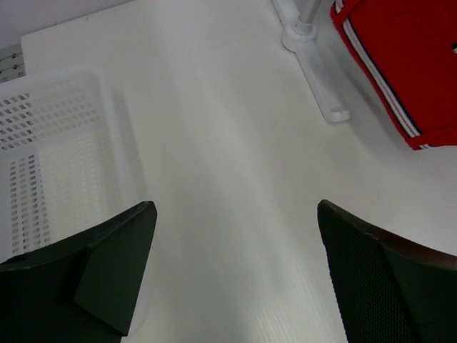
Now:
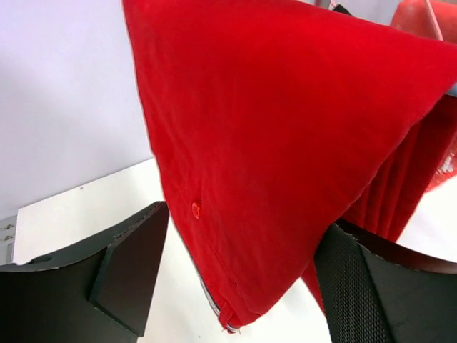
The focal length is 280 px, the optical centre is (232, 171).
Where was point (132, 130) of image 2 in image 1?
out of view
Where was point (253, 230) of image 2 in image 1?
out of view
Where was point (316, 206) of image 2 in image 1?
moved
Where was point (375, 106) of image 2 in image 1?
out of view
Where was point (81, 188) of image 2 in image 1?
[87, 18]
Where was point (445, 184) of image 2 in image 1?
out of view
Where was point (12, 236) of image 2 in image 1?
[21, 66]
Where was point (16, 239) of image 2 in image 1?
[26, 67]
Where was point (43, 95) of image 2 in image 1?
out of view
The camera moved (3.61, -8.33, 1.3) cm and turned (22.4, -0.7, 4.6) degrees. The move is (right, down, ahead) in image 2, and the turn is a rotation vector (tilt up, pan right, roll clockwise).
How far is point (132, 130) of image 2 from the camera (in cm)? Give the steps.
Same point in image 1: out of view, so can't triangulate
Estimated depth ≈ 58.4 cm
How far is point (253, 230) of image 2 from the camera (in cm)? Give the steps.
Same point in image 1: out of view, so can't triangulate
Estimated depth ≈ 13.2 cm
